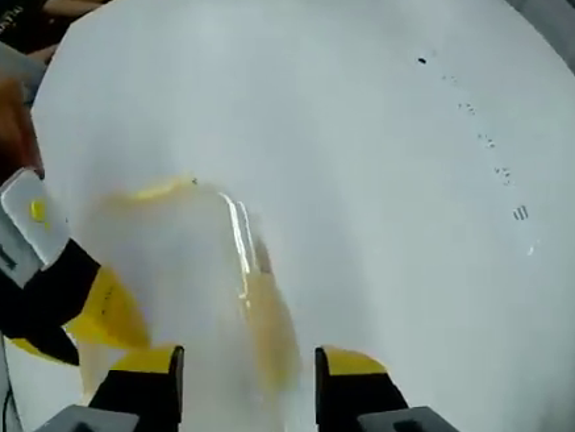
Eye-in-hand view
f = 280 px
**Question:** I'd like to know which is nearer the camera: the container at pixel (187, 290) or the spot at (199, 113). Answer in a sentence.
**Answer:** The container at pixel (187, 290) is the nearer one.

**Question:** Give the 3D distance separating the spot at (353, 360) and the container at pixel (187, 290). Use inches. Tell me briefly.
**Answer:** Roughly 6.0 in.

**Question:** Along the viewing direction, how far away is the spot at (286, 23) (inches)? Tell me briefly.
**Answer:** Looks like 12.4 in.

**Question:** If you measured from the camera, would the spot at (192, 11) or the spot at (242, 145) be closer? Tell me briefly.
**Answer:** Should be the spot at (242, 145).

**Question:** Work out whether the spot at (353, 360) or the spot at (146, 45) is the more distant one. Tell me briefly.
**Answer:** Probably the spot at (146, 45).

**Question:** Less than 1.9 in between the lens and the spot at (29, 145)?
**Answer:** no

